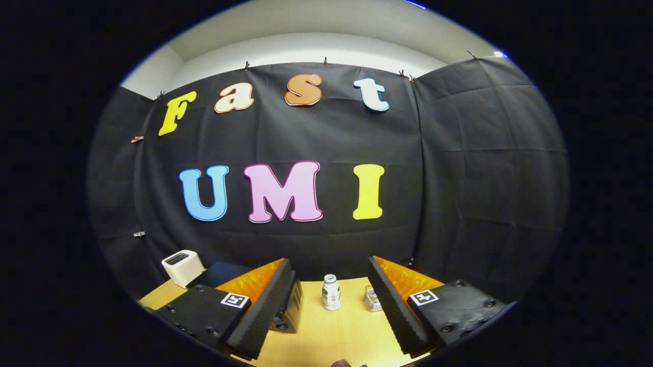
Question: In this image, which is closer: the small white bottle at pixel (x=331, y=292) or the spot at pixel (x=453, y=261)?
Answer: The small white bottle at pixel (x=331, y=292)

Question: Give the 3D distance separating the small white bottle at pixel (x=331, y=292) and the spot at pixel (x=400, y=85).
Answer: 1359 mm

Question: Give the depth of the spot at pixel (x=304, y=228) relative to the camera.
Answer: 780 mm

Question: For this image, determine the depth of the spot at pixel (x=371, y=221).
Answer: 839 mm

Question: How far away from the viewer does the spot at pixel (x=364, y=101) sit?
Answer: 813 mm

